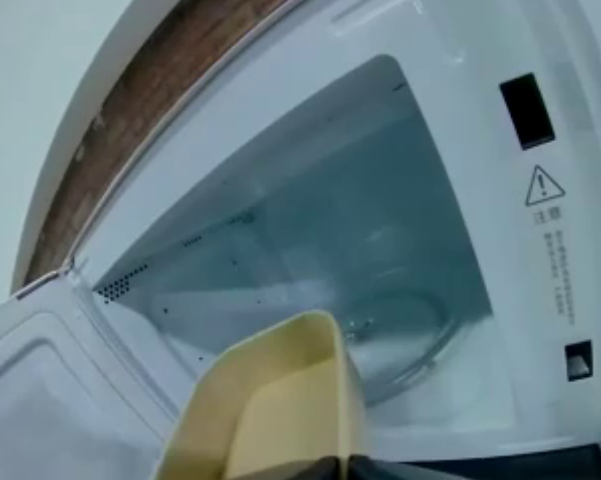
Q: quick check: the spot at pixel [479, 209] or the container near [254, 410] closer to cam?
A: The spot at pixel [479, 209]
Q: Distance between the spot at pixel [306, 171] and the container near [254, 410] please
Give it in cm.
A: 29 centimetres
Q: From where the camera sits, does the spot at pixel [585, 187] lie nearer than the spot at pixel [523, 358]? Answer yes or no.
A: Yes
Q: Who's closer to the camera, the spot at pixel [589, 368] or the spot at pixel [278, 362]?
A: The spot at pixel [589, 368]
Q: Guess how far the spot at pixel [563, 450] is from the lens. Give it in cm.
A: 10 centimetres
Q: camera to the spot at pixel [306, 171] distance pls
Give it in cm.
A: 38 centimetres
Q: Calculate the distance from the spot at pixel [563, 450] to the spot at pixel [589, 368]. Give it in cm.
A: 7 centimetres
